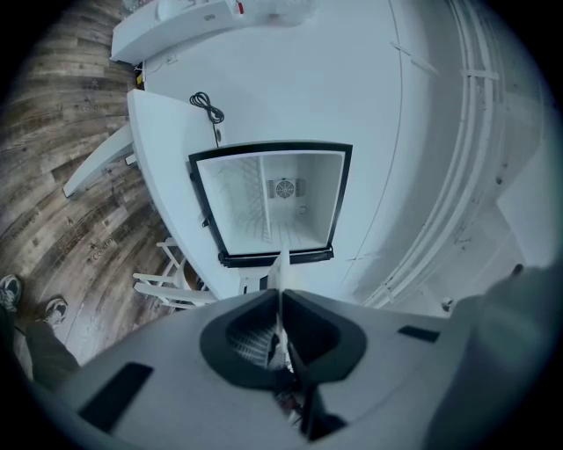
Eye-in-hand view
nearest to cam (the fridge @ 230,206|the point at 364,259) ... the fridge @ 230,206
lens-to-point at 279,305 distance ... 102 mm
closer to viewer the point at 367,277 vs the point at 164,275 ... the point at 164,275
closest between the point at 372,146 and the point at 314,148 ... the point at 314,148
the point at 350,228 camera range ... 1430 mm
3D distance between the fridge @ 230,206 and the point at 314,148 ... 413 mm
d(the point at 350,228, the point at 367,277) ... 1555 mm
